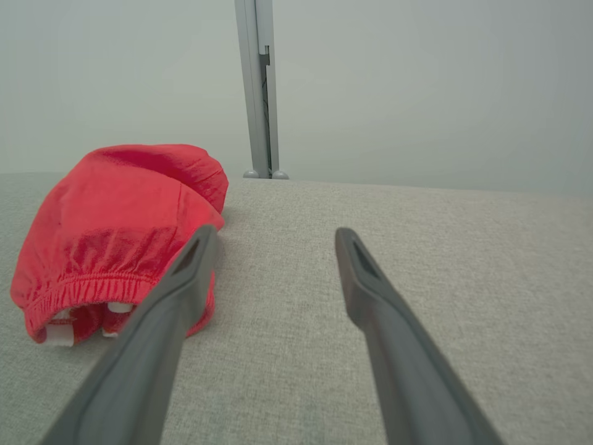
<question>Taking the spot at pixel (314, 91) as the closer one, how much farther is the spot at pixel (314, 170) in m?</question>
<answer>about 0.094 m</answer>
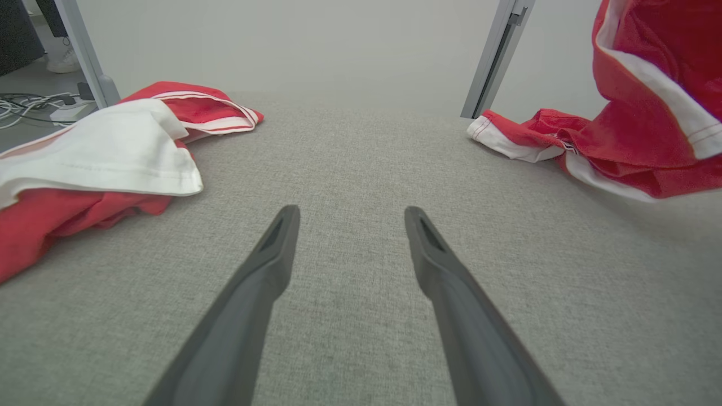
<question>Taking the spot at pixel (81, 371) as the closer one, how much farther is the spot at pixel (523, 167) in m?</question>
<answer>about 0.160 m</answer>
